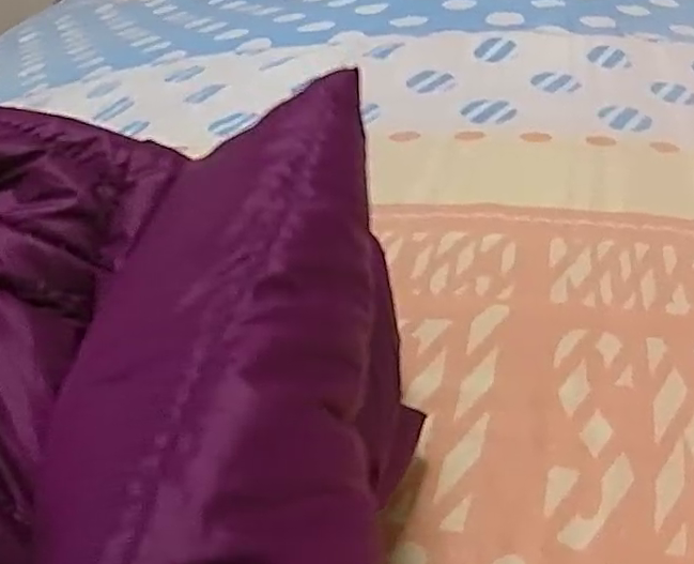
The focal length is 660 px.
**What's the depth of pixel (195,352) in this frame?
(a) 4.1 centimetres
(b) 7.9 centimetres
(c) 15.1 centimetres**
b

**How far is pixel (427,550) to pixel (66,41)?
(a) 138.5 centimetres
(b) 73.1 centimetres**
b

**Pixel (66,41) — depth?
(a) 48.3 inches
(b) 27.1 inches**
b

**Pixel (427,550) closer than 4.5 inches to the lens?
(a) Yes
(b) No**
b

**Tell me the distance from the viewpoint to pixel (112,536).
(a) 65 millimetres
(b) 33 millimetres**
a

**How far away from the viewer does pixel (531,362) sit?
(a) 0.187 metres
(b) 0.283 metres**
a

